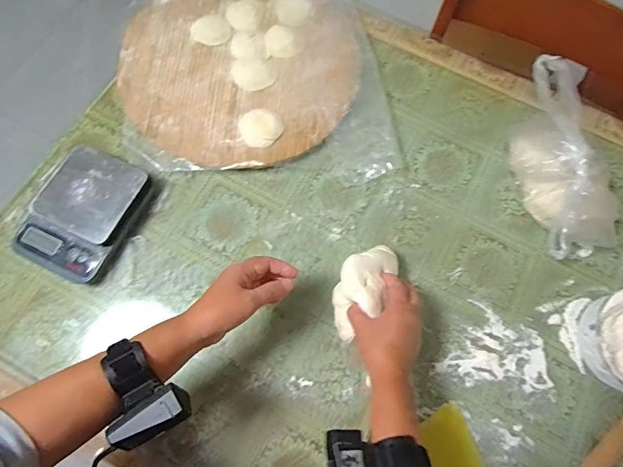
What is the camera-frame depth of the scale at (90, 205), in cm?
57.8
